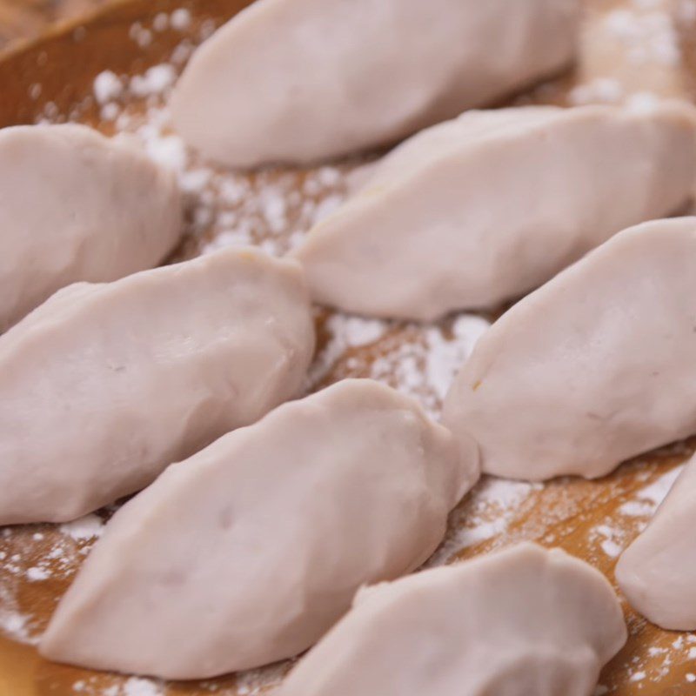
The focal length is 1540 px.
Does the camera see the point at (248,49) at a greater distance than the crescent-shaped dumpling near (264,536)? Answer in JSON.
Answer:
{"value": true}
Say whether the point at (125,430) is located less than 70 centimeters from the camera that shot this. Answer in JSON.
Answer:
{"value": true}
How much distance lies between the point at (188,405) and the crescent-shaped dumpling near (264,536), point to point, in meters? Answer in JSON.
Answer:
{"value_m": 0.037}
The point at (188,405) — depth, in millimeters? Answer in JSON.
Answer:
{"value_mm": 309}
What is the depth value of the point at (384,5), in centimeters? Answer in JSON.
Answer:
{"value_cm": 35.9}
